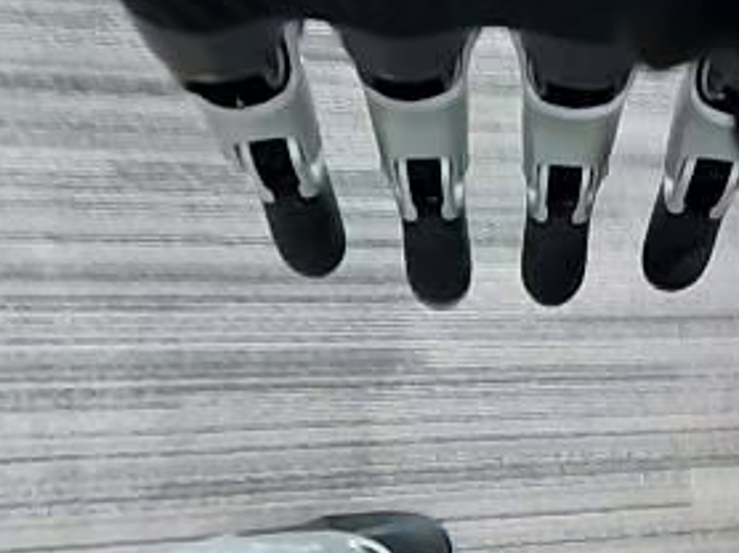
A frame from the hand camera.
1. Please report how much more distance separates the camera from point (392, 331) than from point (517, 11). A rough figure will do. Tell me briefly.
My estimate is 52 cm.
2. What's the distance to point (572, 267) from the camera position? A rough figure will do. Tell me briefly.
I'd say 17 cm.
3. How much extra depth does point (370, 312) have over point (264, 123)? A rough figure will do. Tell me briefly.
46 cm, approximately.
4. What depth would a depth sensor at the camera report for point (160, 498)? A rough figure will do. Tell me briefly.
The camera is 55 cm from point (160, 498).
5. Give me the depth of point (394, 293). A rough figure will do. Tell me briefly.
Its depth is about 60 cm.
